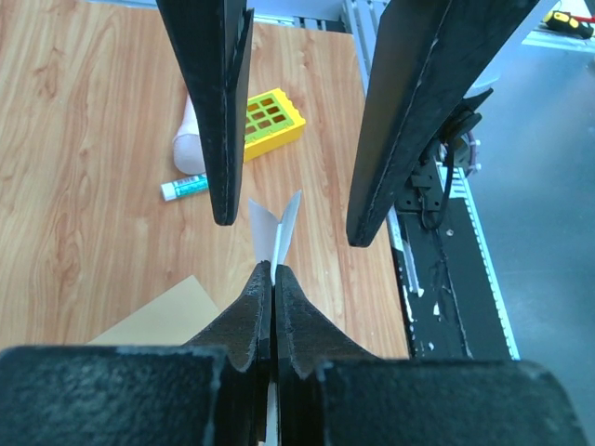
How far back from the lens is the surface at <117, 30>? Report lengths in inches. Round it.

22in

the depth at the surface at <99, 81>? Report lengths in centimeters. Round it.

51cm

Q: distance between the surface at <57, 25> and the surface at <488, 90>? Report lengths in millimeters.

555mm

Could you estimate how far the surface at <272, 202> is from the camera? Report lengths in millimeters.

490mm

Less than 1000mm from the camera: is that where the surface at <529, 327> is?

yes

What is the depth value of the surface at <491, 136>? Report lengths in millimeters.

625mm

